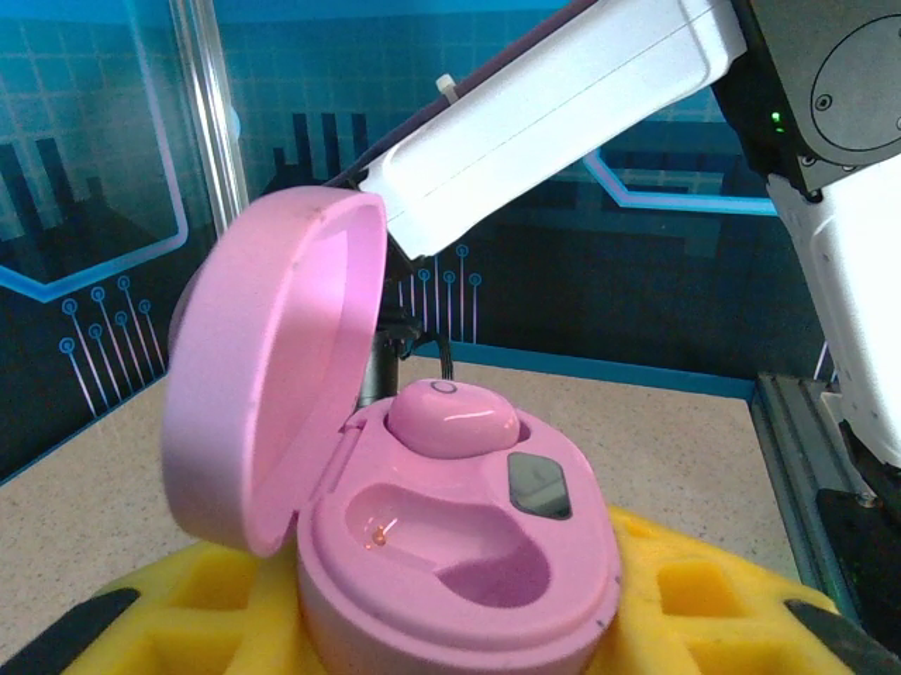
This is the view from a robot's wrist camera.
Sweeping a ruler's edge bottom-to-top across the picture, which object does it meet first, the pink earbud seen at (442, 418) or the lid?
The pink earbud
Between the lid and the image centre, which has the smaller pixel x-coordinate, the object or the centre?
The object
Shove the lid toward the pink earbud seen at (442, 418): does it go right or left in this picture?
Right
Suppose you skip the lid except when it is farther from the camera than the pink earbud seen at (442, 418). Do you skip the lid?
Yes
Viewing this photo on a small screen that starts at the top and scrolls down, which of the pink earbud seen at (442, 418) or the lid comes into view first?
The lid
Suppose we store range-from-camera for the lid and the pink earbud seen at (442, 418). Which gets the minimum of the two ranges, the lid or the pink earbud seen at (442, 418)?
The lid
